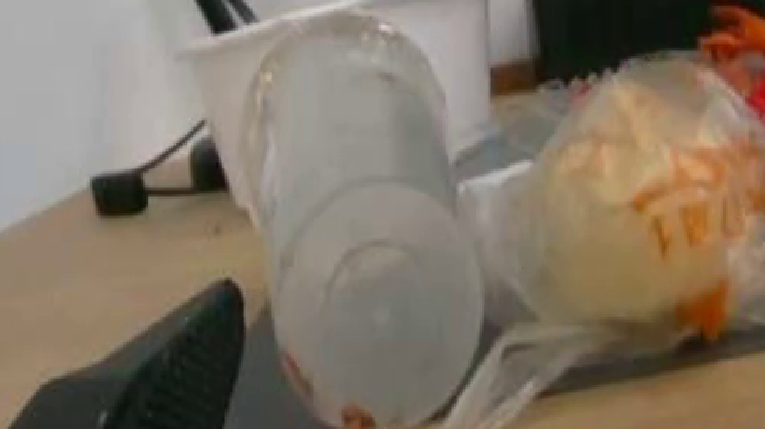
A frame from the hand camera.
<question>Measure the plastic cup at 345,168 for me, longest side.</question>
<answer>6 inches</answer>
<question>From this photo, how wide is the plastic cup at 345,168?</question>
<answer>2 inches</answer>
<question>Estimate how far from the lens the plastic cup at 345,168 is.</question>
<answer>8 inches</answer>
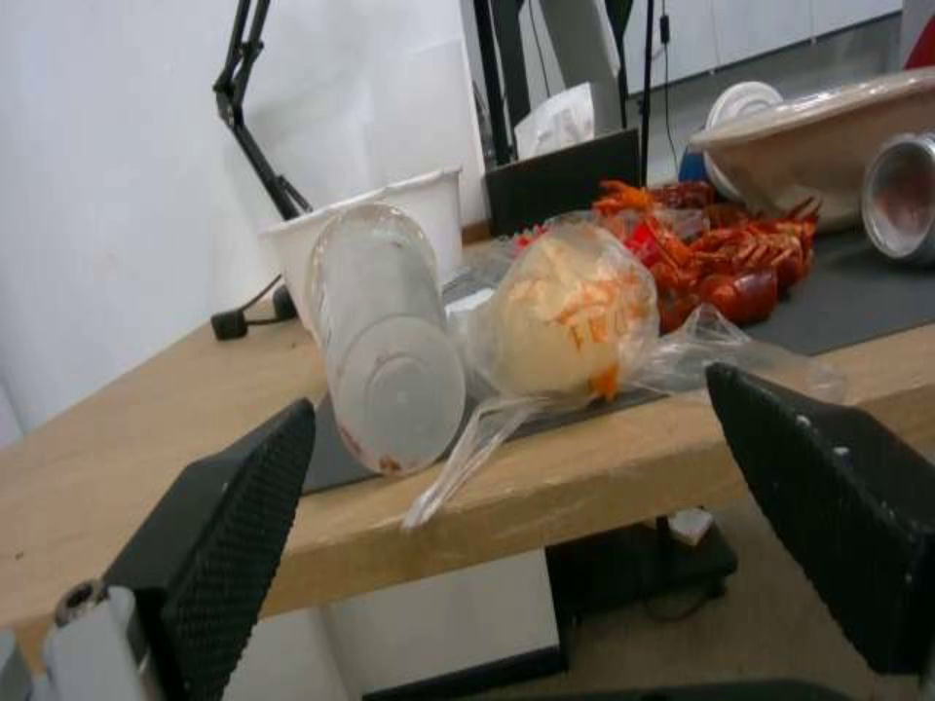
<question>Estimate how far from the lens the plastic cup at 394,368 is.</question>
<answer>8 inches</answer>
